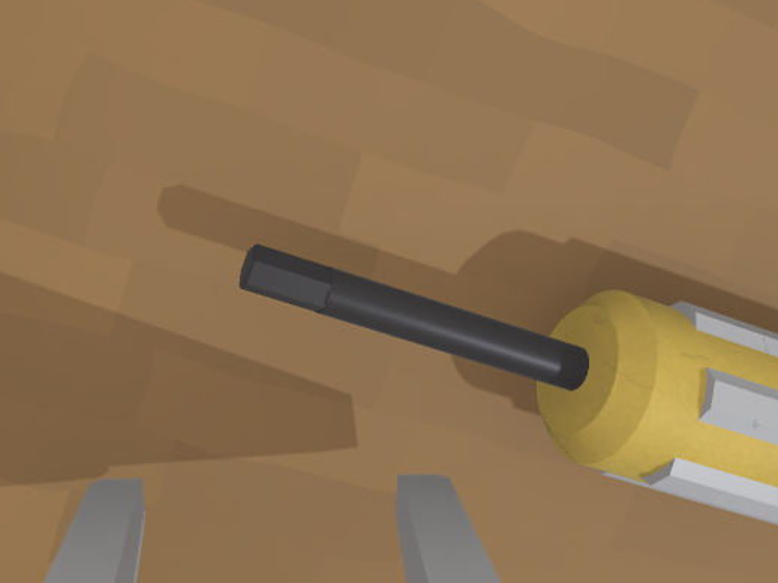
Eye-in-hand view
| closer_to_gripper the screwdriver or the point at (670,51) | The screwdriver |
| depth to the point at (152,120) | 4.2 inches |
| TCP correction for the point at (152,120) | Left 0.6 inches, up 1.8 inches |
